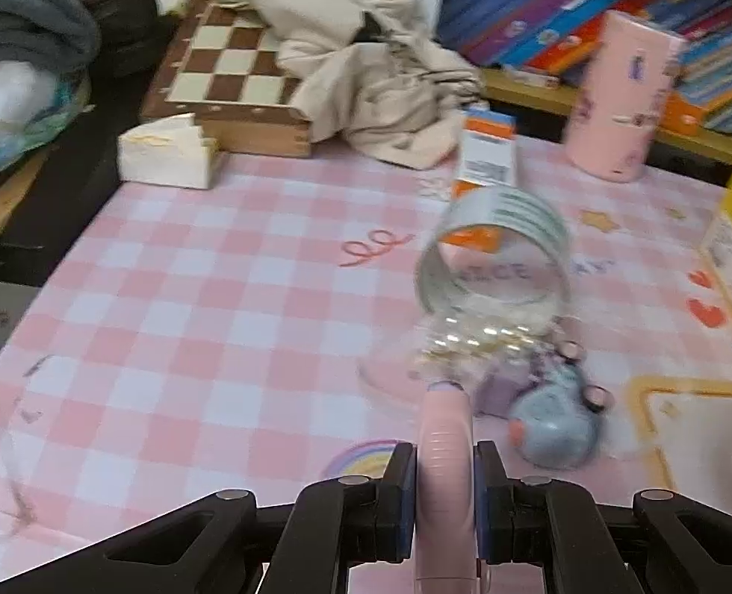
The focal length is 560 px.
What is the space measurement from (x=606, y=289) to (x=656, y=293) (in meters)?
0.04

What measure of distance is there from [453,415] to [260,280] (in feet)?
0.72

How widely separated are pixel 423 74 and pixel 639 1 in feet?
0.99

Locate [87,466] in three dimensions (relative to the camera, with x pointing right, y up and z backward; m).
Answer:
(-0.136, -0.077, -0.234)

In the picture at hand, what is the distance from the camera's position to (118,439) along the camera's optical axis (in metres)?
0.25

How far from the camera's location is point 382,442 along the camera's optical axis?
0.865ft

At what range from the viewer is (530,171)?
50.6 cm

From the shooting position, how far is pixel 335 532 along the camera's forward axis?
8.0cm

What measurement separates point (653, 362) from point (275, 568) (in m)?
0.32

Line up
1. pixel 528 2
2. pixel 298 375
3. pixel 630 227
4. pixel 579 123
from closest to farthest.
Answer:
1. pixel 298 375
2. pixel 630 227
3. pixel 579 123
4. pixel 528 2

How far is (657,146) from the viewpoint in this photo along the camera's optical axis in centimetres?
59.0

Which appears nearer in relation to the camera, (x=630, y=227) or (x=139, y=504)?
(x=139, y=504)

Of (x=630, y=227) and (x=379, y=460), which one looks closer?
(x=379, y=460)

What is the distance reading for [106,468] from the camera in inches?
9.23

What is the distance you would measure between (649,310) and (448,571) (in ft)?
1.03

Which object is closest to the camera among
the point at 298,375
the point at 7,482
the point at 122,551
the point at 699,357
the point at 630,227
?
the point at 122,551

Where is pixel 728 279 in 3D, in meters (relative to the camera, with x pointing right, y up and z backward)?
(0.295, 0.017, -0.388)

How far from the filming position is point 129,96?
44.5 centimetres

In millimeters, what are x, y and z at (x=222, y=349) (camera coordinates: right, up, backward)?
(-79, -28, -298)

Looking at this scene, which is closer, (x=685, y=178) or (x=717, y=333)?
(x=717, y=333)

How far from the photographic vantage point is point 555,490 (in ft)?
0.30

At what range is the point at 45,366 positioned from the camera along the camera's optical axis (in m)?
0.27

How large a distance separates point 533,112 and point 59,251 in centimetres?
49.5
